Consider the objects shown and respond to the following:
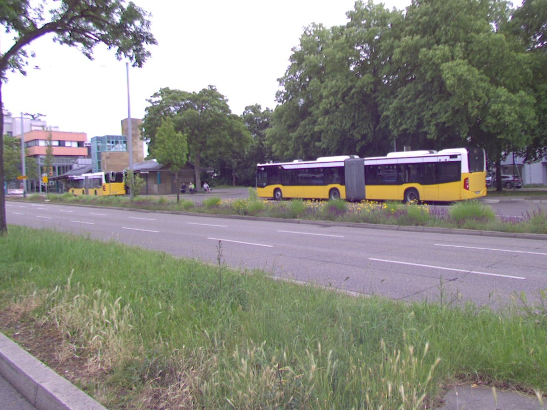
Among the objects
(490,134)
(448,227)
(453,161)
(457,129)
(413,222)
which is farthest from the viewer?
(490,134)

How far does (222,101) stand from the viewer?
51574 millimetres

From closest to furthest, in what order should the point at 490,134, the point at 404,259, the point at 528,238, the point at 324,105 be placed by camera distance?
the point at 404,259 → the point at 528,238 → the point at 490,134 → the point at 324,105

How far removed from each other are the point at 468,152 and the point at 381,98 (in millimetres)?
9890

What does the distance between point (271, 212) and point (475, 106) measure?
12630 millimetres

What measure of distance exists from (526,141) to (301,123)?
17.8m

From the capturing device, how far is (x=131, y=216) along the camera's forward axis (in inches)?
1069

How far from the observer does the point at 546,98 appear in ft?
82.9

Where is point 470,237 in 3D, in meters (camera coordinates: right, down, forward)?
(5.94, 0.96, 12.97)

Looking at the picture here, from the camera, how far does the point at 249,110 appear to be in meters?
77.0

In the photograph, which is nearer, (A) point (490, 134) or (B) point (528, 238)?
(B) point (528, 238)

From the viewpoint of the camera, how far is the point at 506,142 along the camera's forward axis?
2580 cm

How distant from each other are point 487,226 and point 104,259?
36.0 feet

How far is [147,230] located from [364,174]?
1482cm

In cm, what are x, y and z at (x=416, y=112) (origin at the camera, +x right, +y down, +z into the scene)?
(901, -563, 2693)

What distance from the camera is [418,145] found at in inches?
1200

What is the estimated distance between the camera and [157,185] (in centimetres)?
5720

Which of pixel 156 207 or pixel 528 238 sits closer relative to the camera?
pixel 528 238

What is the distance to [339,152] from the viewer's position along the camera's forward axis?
3605 centimetres

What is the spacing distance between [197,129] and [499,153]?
34.9m

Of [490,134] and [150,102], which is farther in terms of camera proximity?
[150,102]

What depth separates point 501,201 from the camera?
23.7m

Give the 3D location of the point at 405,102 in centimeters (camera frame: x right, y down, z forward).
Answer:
(844, -639, 2739)
